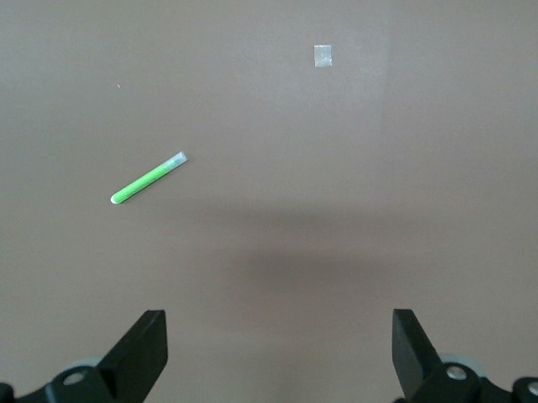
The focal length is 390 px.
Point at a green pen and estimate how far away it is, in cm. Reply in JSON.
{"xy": [178, 158], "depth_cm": 57.1}
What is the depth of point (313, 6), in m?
0.537
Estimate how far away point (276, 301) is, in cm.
59.3
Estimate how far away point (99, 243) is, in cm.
59.6
